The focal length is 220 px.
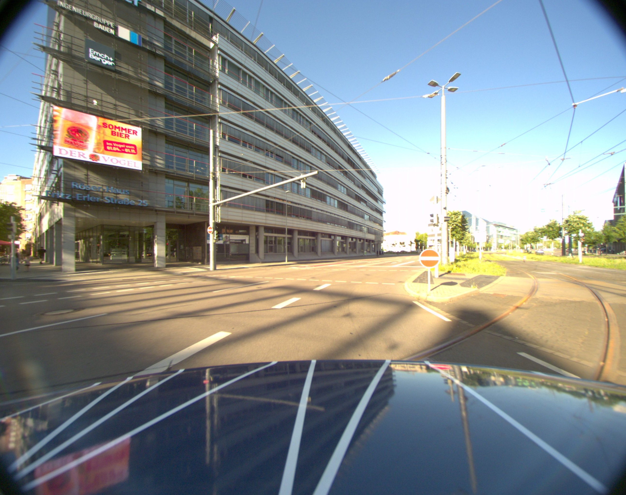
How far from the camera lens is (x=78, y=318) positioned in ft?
17.4

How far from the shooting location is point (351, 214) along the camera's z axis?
4656 cm

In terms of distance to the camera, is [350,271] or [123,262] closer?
[350,271]

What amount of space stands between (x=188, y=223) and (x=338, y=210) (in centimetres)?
2558

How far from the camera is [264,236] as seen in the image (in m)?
25.4

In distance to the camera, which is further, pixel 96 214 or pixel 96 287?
pixel 96 214

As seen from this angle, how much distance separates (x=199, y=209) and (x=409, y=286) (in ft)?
60.6

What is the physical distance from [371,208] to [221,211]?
47.7 meters

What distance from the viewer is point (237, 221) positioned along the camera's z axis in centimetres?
2221

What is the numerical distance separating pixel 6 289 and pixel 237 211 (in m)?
14.8

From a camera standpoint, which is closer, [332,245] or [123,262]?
[123,262]

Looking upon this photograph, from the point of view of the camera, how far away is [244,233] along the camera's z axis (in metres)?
25.1

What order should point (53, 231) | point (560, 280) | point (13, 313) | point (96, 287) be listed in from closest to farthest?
point (13, 313), point (560, 280), point (96, 287), point (53, 231)

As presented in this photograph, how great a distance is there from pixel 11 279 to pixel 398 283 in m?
22.3

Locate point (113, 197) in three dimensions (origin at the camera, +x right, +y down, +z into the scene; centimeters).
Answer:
(-1531, -398, 1679)

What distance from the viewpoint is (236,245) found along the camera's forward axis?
24.5 m

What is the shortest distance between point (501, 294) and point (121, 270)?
78.7 feet

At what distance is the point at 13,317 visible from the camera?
217 inches

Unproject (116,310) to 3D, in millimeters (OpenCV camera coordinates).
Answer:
(-5492, 1666, 6102)

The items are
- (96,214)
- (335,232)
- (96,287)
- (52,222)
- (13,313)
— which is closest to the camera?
(13,313)

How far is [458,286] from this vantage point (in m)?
8.89

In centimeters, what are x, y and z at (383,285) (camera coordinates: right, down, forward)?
(300, 154, 945)

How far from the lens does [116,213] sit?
16916mm
